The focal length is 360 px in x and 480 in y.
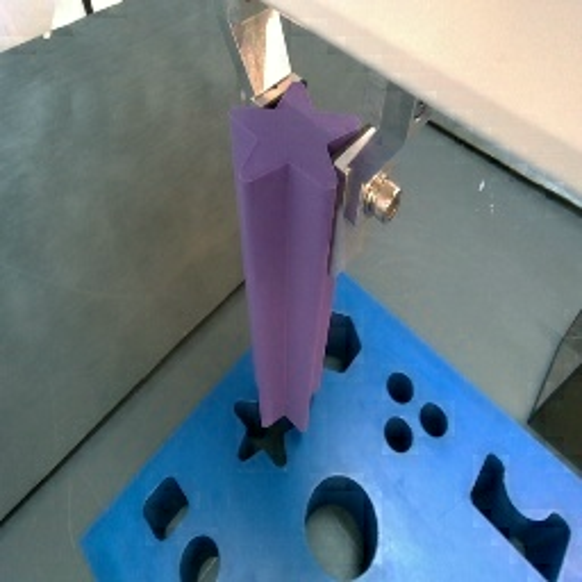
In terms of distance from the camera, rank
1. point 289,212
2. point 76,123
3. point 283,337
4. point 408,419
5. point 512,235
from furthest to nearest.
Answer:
point 512,235, point 76,123, point 408,419, point 283,337, point 289,212

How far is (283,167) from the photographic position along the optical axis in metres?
0.110

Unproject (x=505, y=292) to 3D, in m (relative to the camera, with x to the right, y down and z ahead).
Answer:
(0.224, -0.001, 0.356)

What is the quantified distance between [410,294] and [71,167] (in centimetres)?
30.9

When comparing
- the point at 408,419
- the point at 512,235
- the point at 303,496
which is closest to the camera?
the point at 303,496

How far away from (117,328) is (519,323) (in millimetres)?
365

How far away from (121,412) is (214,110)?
21.8 centimetres

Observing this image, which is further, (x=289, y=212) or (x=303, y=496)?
(x=303, y=496)

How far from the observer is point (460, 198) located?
42.3 centimetres

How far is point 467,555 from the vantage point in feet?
0.660

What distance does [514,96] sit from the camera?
0.061 m

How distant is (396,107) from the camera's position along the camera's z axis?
98 millimetres

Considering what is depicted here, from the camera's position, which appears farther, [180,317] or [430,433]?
[180,317]

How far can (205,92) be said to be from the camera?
1.072 feet

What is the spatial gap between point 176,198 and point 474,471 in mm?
276

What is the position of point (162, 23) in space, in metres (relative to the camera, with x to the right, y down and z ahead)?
(-0.105, -0.174, 0.304)

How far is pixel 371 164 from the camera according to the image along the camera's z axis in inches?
4.37

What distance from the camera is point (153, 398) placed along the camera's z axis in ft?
0.988

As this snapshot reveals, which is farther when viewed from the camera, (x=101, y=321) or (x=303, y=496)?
(x=101, y=321)

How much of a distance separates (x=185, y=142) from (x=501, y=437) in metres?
0.301

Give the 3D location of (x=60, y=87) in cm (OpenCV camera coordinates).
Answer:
(-16.8, -11.6, 26.5)

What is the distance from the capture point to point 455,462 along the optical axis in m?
0.226

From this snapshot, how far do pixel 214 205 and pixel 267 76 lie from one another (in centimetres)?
21.4
